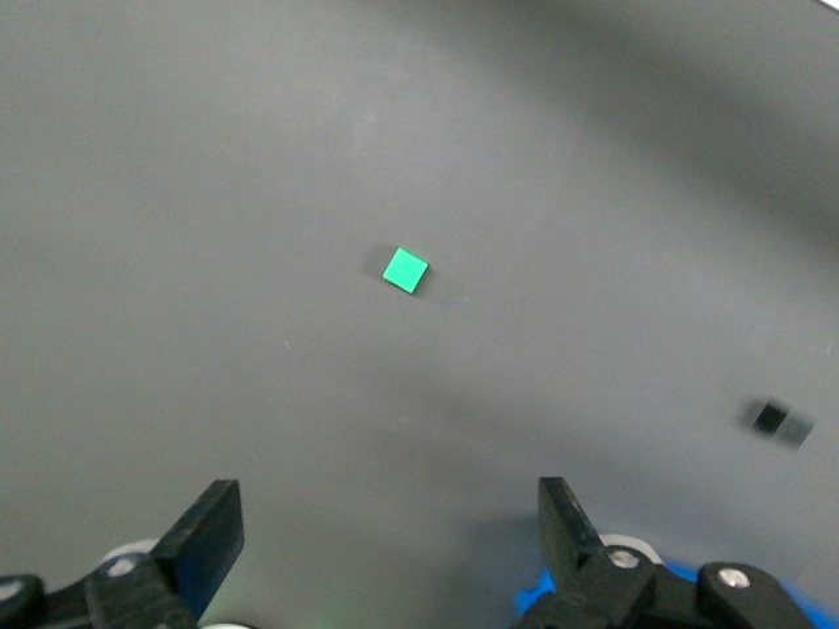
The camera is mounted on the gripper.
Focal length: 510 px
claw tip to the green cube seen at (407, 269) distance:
41.5 cm
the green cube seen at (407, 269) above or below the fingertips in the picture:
above
